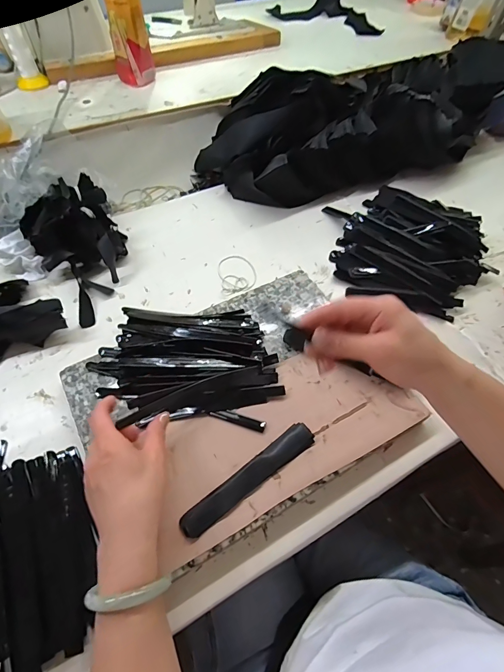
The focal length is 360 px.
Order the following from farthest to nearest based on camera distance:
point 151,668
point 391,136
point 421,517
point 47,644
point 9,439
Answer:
point 421,517 > point 391,136 > point 9,439 > point 47,644 > point 151,668

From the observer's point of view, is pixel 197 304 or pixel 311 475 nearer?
pixel 311 475

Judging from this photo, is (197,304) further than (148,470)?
Yes

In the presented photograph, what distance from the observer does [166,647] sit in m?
0.29

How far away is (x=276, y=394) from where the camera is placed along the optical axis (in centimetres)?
44.8

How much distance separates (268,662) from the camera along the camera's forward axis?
38.8cm

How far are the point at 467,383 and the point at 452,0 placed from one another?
1124mm

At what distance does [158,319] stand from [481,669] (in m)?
0.45

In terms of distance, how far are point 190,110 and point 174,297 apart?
1.356 feet

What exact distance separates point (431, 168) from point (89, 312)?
72.2 cm

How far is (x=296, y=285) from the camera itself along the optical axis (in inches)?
21.96

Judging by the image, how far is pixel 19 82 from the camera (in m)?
0.72

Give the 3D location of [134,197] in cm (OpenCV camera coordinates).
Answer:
(-23.9, -27.9, 73.2)

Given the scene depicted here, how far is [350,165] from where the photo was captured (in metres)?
0.69

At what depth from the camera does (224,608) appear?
0.41m

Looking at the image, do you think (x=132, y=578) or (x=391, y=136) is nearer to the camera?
(x=132, y=578)

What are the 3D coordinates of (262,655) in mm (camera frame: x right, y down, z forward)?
(11, 355, 396)

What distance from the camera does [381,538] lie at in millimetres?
497

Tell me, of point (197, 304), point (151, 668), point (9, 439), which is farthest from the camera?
point (197, 304)

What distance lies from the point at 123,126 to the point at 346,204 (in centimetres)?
44.7

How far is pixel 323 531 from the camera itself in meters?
0.40

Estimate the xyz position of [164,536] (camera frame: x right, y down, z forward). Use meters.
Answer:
(-0.086, 0.198, 0.354)

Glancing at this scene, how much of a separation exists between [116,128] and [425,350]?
67.2cm
